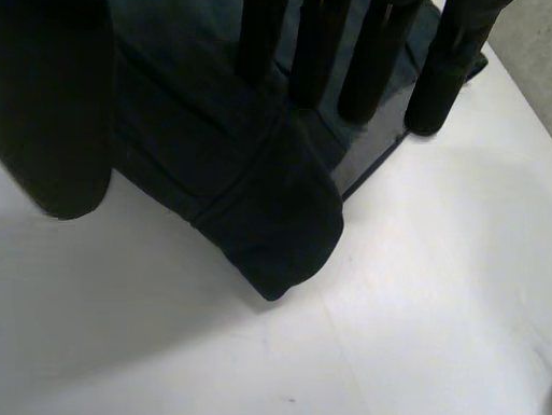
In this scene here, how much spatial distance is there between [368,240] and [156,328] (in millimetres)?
116

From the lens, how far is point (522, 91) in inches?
23.46

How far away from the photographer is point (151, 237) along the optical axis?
0.450ft

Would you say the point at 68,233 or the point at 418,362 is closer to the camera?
the point at 68,233

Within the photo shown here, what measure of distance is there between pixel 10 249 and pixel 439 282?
19.8cm

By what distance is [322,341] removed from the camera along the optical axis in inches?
6.31

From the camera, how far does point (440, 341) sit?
0.675 feet

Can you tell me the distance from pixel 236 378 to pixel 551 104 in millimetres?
615

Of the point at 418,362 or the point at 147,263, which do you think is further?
the point at 418,362

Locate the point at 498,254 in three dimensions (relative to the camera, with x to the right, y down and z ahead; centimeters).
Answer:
(14.9, 3.2, 28.8)

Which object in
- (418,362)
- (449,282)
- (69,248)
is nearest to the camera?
(69,248)

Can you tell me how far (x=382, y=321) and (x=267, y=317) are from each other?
0.062 m

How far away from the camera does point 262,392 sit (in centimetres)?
13.6

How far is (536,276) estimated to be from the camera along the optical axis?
310 millimetres

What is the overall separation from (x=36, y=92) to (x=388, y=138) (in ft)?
0.729

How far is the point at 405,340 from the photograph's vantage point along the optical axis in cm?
19.0

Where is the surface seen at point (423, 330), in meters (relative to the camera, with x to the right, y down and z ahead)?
(0.068, 0.057, 0.201)

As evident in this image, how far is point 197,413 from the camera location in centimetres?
12.1

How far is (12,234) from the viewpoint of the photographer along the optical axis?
0.368ft

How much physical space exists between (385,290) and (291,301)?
58mm

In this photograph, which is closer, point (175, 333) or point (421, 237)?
point (175, 333)

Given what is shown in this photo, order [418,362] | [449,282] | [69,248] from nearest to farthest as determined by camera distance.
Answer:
[69,248] < [418,362] < [449,282]

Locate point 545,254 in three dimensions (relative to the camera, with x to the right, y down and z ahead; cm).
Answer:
(21.2, 3.7, 34.1)
